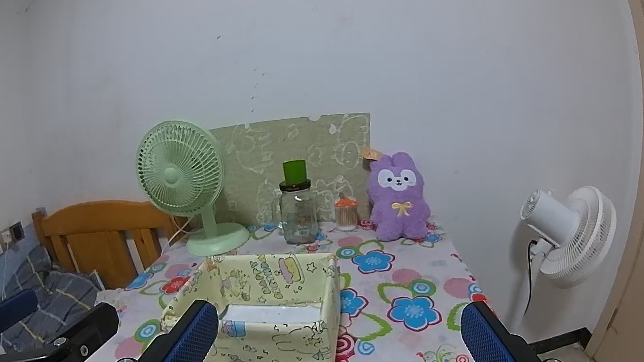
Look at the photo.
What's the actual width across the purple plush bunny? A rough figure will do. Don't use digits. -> twelve centimetres
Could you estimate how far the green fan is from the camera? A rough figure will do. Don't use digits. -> fifty-four centimetres
